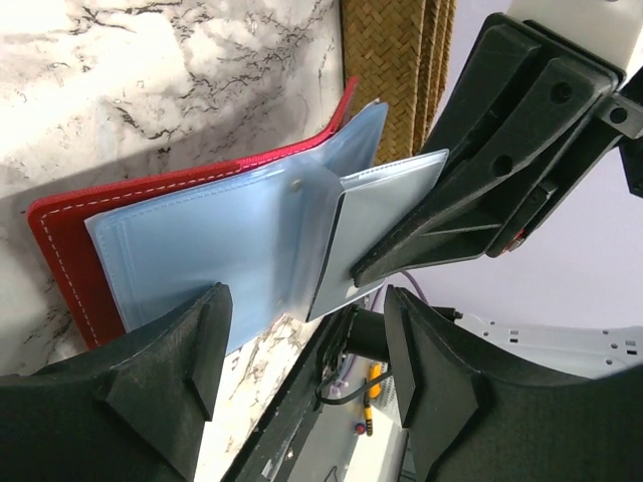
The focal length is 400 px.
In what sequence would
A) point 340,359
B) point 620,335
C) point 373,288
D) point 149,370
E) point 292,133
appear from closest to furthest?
point 149,370 < point 373,288 < point 292,133 < point 620,335 < point 340,359

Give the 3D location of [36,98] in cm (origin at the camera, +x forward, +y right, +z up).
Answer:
(10.4, -7.7, 3.9)

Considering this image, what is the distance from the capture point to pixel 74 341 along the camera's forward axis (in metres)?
0.131

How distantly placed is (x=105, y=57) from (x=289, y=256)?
95 millimetres

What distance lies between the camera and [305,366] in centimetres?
41.3

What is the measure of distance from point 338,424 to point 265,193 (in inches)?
24.19

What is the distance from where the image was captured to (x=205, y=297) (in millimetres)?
125

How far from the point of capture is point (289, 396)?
0.386m

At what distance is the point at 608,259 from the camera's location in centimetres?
67.0

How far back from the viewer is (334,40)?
0.293m

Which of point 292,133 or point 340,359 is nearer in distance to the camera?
point 292,133

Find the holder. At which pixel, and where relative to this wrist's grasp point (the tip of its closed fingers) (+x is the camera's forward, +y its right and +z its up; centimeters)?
(60, 236), offset (-4.4, -6.5, 2.1)

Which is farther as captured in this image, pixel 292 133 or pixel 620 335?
pixel 620 335

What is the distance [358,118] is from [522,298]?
28.23 inches

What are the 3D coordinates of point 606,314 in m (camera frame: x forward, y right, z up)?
(0.709, 0.513, -0.126)

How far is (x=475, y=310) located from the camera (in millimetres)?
806

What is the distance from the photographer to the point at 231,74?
0.599ft

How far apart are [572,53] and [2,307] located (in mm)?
211
